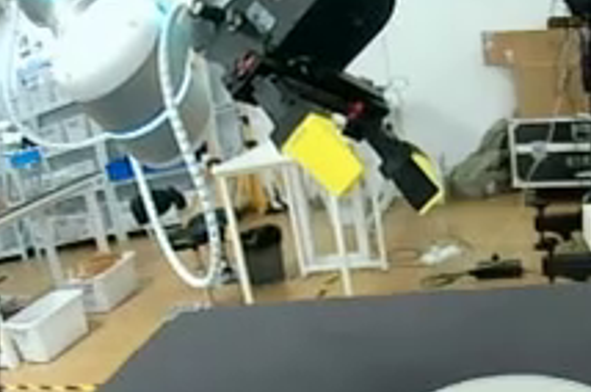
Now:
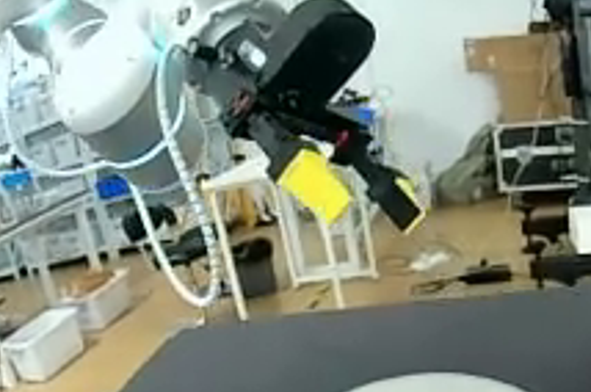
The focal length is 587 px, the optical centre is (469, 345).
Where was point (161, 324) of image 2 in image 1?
[162, 307]
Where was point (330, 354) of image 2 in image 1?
[335, 341]
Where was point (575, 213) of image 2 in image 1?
[590, 211]
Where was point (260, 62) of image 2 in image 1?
[270, 24]
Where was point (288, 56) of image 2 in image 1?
[300, 18]
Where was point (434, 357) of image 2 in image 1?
[446, 350]
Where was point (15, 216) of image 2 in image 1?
[23, 195]
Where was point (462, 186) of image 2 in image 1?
[475, 180]
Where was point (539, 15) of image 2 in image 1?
[559, 10]
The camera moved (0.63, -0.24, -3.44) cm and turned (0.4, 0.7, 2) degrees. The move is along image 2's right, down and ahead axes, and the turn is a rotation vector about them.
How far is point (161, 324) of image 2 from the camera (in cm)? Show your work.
Same point in image 1: (162, 307)
Lens distortion: too large to triangulate
Depth ≈ 269.5 cm
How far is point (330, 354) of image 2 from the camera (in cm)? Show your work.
Same point in image 1: (335, 341)
Lens distortion: small
With the camera's turn undone = (335, 341) rotated by (-0.4, -0.7, -2) degrees = (327, 350)
Disparity in y = 350 - 354 = -4 px, too small to triangulate
Depth ≈ 58.0 cm
